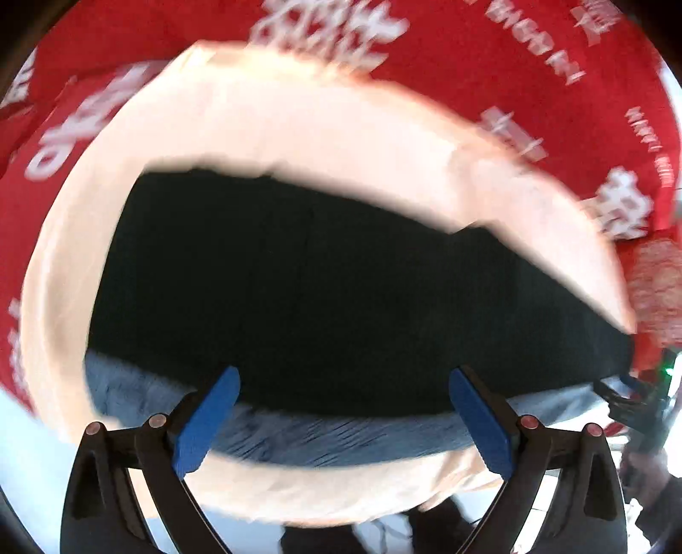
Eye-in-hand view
camera depth of the surface at 164,437 (centimetres) = 5.7
lens-to-cream cloth @ 277,127 distance (centimetres) = 25.4
the pants @ 341,290 observed depth (centimetres) = 21.7
the surface at 121,319 depth (from camera) (centimetres) = 15.4
